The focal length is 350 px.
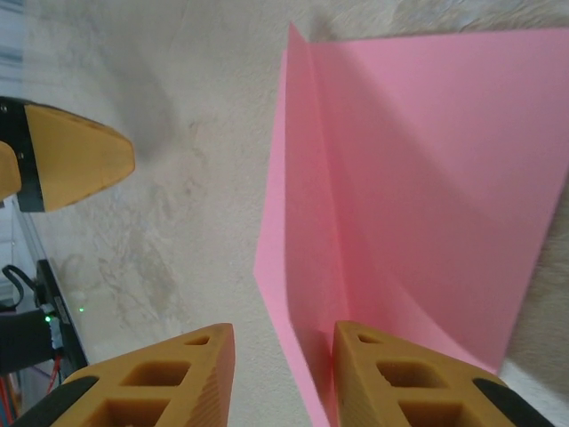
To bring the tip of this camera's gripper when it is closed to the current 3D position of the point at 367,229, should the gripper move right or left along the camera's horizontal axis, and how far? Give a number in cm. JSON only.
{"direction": "right", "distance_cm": 2.8}

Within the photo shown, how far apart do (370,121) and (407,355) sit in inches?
2.81

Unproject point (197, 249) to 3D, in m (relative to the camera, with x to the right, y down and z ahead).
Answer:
(-0.047, 0.021, 0.195)

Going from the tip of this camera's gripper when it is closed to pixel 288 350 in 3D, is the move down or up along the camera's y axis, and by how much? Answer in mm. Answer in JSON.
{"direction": "down", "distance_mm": 25}

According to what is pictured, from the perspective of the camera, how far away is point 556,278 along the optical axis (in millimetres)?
82

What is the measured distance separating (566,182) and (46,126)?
221 mm

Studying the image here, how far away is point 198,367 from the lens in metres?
0.068

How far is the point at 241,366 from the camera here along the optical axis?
0.176m

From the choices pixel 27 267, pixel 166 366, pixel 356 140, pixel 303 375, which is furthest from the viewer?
pixel 27 267

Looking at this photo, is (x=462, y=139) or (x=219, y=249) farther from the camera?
(x=219, y=249)

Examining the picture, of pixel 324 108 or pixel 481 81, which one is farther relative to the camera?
pixel 324 108

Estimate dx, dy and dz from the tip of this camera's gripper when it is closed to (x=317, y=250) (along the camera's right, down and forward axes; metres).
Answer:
(0.012, -0.020, 0.027)

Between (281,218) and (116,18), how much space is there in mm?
202

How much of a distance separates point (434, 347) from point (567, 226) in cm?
4.9

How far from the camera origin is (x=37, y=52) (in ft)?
1.318

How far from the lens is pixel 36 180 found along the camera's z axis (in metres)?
0.192

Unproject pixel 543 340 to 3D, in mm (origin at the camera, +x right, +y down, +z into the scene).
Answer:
(64, 32, 85)

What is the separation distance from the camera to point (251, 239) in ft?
0.527

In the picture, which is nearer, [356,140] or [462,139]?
[462,139]

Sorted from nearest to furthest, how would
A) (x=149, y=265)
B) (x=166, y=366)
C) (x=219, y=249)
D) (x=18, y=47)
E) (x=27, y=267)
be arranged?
(x=166, y=366) → (x=219, y=249) → (x=149, y=265) → (x=18, y=47) → (x=27, y=267)

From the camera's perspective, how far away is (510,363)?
0.298 feet

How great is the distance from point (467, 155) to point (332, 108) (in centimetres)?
4.8

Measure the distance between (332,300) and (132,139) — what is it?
18.9 centimetres

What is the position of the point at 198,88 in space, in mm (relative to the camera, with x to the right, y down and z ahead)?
(-43, -63, 178)

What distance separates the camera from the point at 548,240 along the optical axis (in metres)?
0.083

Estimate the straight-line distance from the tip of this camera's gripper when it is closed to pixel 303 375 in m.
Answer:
0.059

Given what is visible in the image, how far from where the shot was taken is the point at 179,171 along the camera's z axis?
20.0cm
